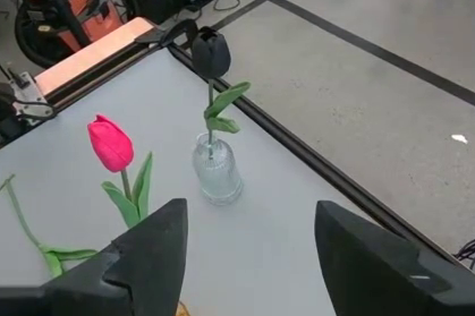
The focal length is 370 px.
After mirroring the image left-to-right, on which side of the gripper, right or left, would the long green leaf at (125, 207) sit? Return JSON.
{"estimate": "right"}
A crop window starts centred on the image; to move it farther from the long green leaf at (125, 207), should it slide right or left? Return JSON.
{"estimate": "right"}
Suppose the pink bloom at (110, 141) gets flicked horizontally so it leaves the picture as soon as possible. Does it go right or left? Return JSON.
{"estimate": "left"}
